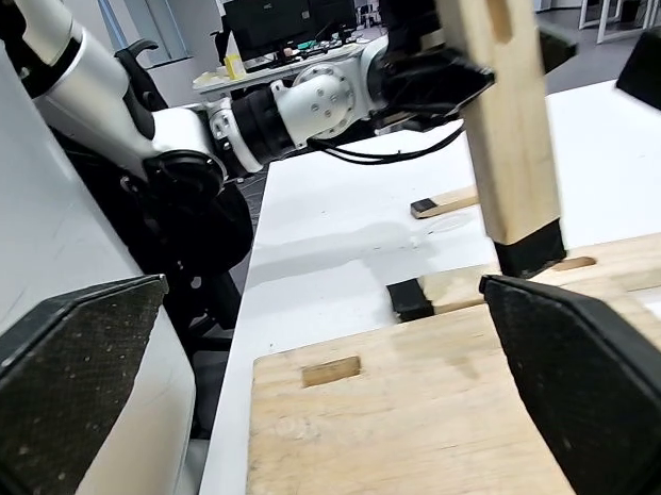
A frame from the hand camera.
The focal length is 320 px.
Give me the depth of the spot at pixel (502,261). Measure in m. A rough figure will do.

0.20 meters

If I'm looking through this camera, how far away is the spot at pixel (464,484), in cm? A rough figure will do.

14 centimeters

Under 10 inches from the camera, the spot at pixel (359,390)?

yes

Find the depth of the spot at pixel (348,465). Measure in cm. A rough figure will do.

16 centimeters

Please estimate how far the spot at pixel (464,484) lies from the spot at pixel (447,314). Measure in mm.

103 millimeters

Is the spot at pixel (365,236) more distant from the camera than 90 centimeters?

no

